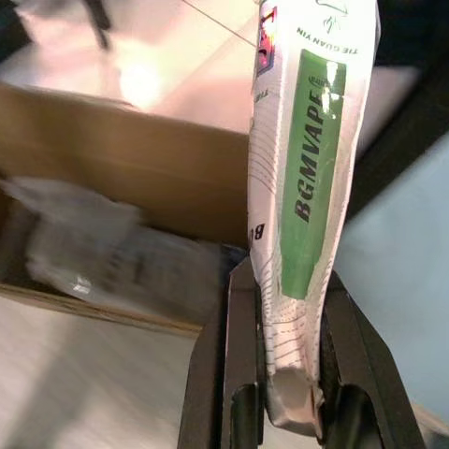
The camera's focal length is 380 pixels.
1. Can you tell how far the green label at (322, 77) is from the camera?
Close to 69 mm.
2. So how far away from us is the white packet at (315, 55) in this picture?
Maybe 69 mm.
